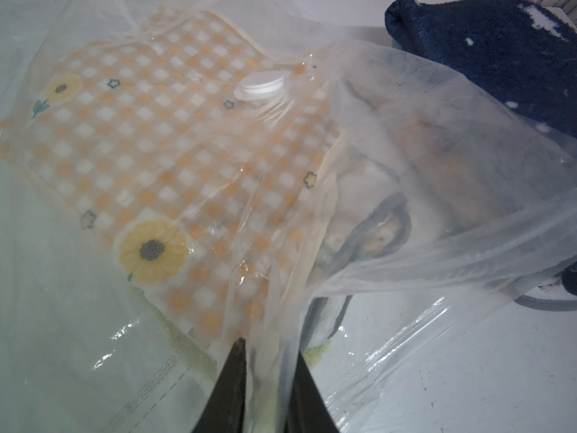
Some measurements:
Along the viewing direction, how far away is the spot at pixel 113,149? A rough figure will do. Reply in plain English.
The estimated depth of the spot at pixel 113,149 from the camera is 19 cm.
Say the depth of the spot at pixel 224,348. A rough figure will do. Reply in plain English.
As far as I can tell, the spot at pixel 224,348 is 18 cm from the camera.
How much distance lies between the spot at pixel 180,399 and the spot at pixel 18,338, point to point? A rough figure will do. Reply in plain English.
The segment joining the spot at pixel 180,399 and the spot at pixel 18,338 has a length of 14 cm.
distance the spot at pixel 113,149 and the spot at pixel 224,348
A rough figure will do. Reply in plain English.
The spot at pixel 224,348 lies at a distance from the spot at pixel 113,149 of about 18 cm.
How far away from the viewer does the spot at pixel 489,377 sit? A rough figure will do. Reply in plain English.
From where the picture was taken, the spot at pixel 489,377 is about 25 cm away.
